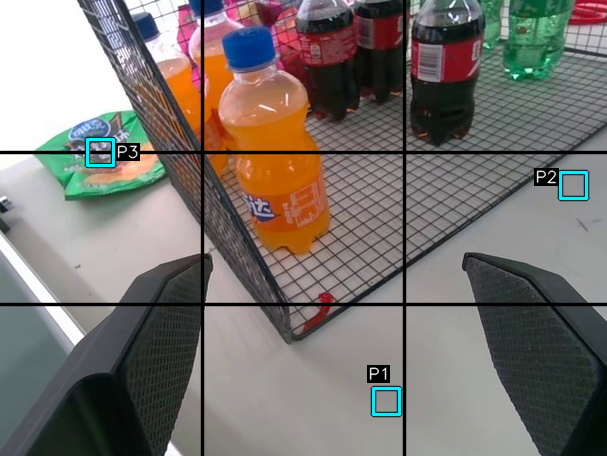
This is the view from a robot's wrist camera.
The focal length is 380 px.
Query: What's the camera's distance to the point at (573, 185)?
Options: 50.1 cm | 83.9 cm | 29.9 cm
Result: 29.9 cm
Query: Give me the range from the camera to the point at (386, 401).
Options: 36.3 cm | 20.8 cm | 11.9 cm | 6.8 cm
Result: 20.8 cm
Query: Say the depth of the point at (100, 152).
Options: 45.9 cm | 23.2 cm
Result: 45.9 cm
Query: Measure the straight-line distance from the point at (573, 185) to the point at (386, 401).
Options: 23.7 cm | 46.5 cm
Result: 23.7 cm
